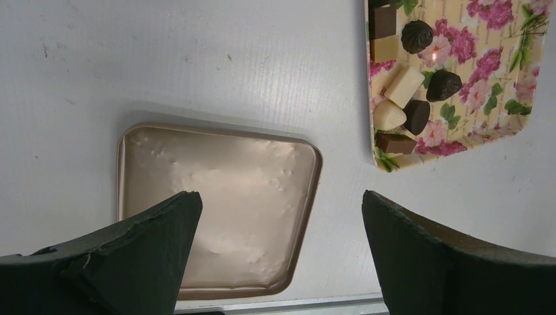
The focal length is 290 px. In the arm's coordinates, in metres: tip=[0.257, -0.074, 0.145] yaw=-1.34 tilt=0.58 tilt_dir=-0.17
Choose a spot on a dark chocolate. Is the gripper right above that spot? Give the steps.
Dark chocolate: pixel (417, 35)
Going straight down, the gripper lands at: (247, 134)
Gap right in the image ≈ 0.158 m
Gap up in the image ≈ 0.087 m
Image right, in the arm's axes = (cos(yaw), sin(yaw)) = (cos(-1.34), sin(-1.34)) = (0.229, -0.973)
Image up, in the arm's axes = (-sin(yaw), cos(yaw)) = (0.973, 0.229)
Move = gap right × image right + gap up × image up = 0.158 × (0.229, -0.973) + 0.087 × (0.973, 0.229) = (0.121, -0.134) m
Goal = tip + move = (0.257, -0.074) + (0.121, -0.134) = (0.378, -0.208) m
Distance to move = √(0.121² + (-0.134)²) = 0.181 m
Lined up (within 0.02 m)? 0.181 ≥ 0.02, so no
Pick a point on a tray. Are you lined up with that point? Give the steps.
Tray: pixel (489, 31)
Going straight down, the gripper lands at: (247, 134)
Gap right in the image ≈ 0.257 m
Gap up in the image ≈ 0.095 m
Image right, in the arm's axes = (cos(yaw), sin(yaw)) = (cos(-1.34), sin(-1.34)) = (0.229, -0.973)
Image up, in the arm's axes = (-sin(yaw), cos(yaw)) = (0.973, 0.229)
Move = gap right × image right + gap up × image up = 0.257 × (0.229, -0.973) + 0.095 × (0.973, 0.229) = (0.151, -0.228) m
Goal = tip + move = (0.257, -0.074) + (0.151, -0.228) = (0.408, -0.302) m
Distance to move = √(0.151² + (-0.228)²) = 0.273 m
Lined up (within 0.02 m)? 0.273 ≥ 0.02, so no
